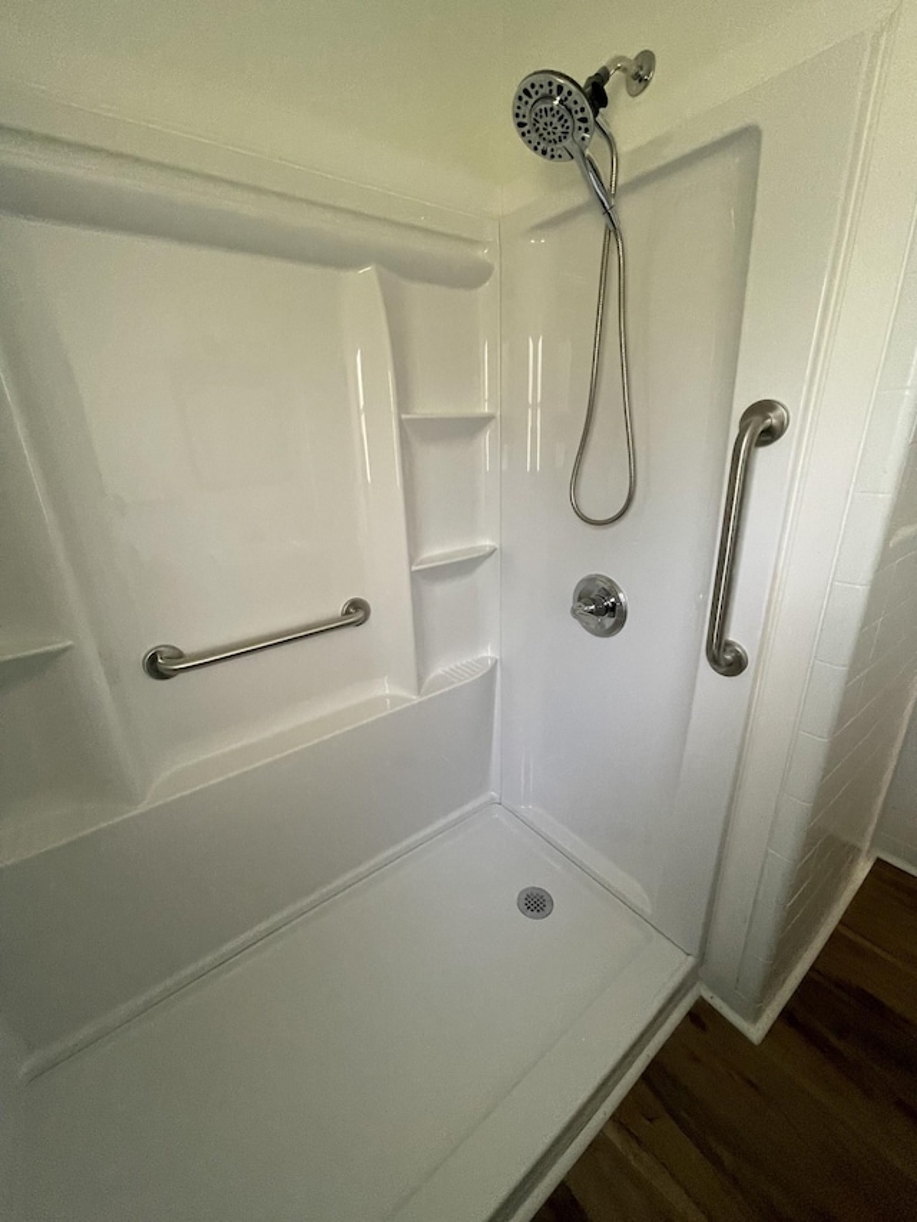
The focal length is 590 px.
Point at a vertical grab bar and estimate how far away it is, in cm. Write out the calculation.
Location: (747, 441)
Opposite edges: (715, 671), (764, 398)
Size in the image = √((764 − 715)² + (671 − 398)²) = 277 px
Real size ≈ 47.9 cm
Depth = focal length × real size ÷ size in the image = 590 × 47.9 ÷ 277 = 102.0 cm
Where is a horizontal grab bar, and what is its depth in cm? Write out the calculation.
Location: (192, 662)
Opposite edges: (143, 668), (367, 613)
Size in the image = √((367 − 143)² + (668 − 613)²) = 231 px
Real size ≈ 48.5 cm
Depth = focal length × real size ÷ size in the image = 590 × 48.5 ÷ 231 = 123.9 cm
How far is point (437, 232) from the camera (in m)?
1.299
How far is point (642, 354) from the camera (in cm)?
119.9
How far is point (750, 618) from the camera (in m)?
1.100
